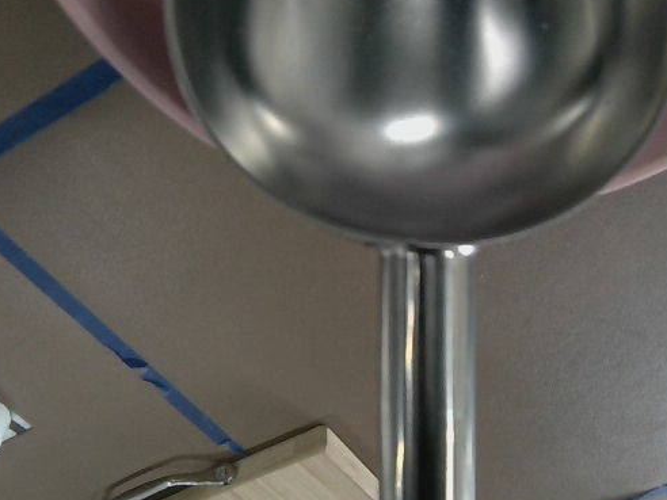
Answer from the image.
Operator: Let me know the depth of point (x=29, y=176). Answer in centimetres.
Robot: 26.2 centimetres.
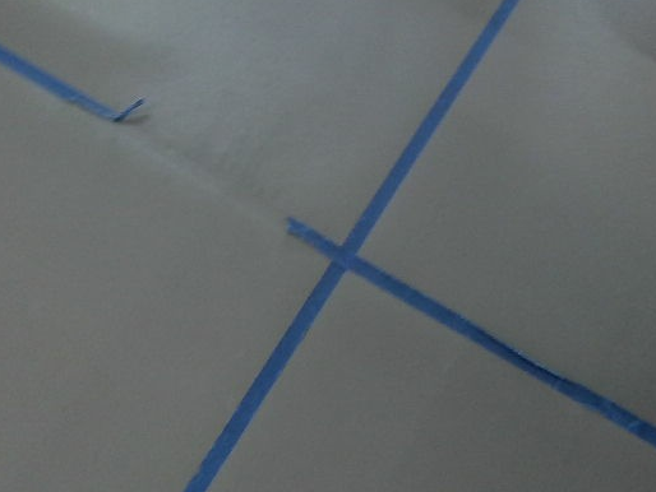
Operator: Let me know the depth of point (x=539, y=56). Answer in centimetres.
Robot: 39.0 centimetres.
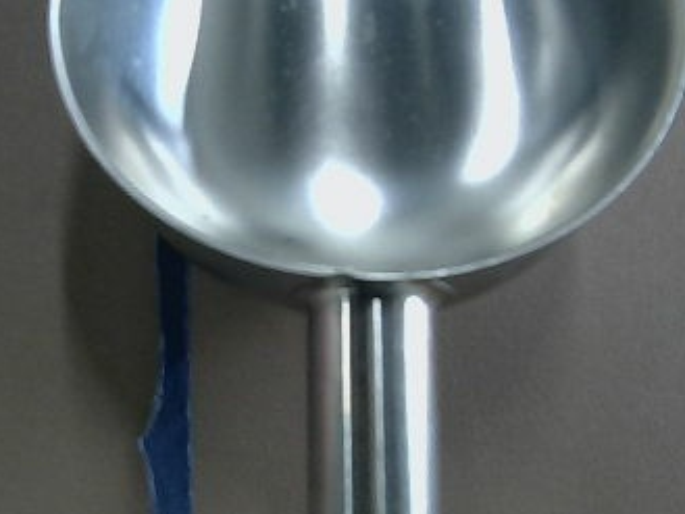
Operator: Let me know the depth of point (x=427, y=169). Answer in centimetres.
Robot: 16.8 centimetres.
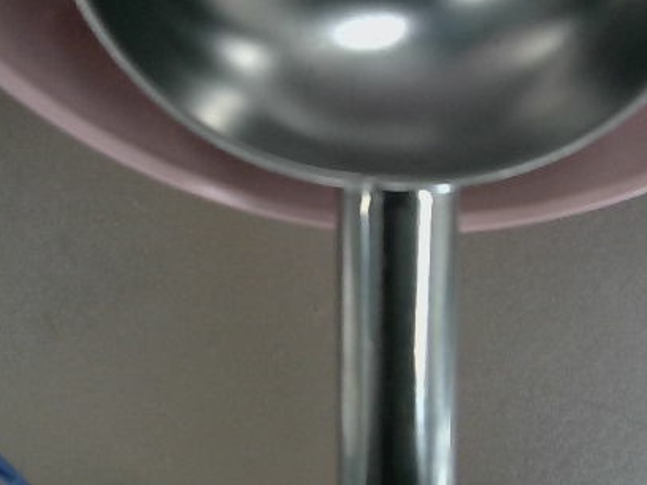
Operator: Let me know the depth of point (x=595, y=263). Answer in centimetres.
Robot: 25.2 centimetres.
